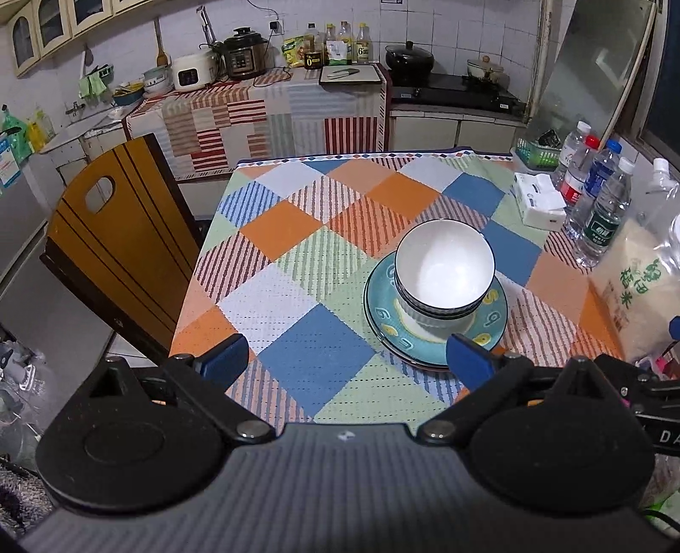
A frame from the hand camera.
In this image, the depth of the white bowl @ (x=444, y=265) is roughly 13.8 inches.
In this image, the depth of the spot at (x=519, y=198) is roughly 24.2 inches.
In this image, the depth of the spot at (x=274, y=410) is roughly 14.5 inches.
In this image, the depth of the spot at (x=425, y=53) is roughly 54.3 inches.
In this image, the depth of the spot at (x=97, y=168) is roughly 19.4 inches.
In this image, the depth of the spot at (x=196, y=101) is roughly 50.2 inches.
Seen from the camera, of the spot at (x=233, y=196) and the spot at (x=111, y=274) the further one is the spot at (x=233, y=196).
